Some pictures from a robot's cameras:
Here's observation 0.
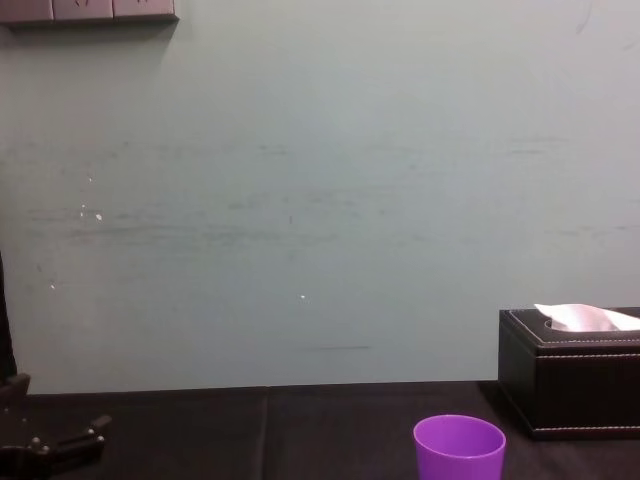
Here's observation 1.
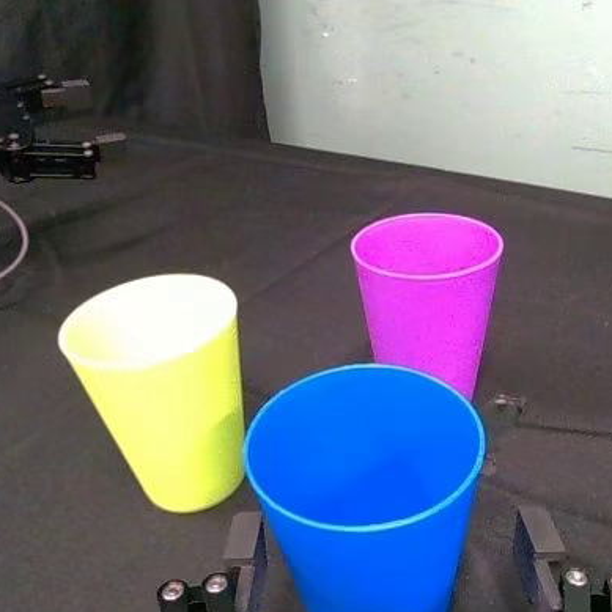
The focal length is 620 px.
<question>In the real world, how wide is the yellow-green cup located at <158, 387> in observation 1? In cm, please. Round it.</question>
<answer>5</answer>
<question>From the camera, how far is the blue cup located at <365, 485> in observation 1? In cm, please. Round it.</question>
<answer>21</answer>
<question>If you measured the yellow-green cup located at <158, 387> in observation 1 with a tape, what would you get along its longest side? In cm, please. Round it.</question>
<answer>9</answer>
